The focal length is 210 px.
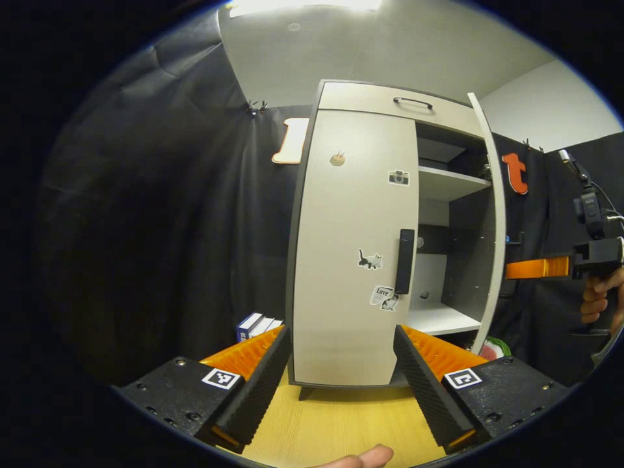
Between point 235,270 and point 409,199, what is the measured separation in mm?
816

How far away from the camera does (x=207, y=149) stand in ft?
2.15

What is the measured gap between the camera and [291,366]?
16.63 inches

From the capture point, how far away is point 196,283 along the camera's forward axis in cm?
68.1

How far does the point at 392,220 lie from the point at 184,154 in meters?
0.66

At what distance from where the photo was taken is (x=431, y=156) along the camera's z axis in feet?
2.12

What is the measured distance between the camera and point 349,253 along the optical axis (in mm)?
411

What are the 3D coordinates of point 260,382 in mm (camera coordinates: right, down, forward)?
(-29, 81, 75)

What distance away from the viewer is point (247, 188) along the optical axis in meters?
0.94

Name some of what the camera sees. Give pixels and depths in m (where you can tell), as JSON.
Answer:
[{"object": "wooden table", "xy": [343, 422]}, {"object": "beige shoe cabinet", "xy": [369, 104], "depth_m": 0.434}]

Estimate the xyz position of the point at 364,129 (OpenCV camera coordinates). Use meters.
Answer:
(0.116, -0.283, 0.425)

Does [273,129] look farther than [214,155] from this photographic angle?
Yes

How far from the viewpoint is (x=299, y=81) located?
3.494 ft

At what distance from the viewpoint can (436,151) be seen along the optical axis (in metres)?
0.59

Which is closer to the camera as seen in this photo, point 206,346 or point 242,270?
point 206,346

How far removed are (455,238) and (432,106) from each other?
50.3 centimetres

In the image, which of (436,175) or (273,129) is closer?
(436,175)

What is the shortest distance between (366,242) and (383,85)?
0.53 metres
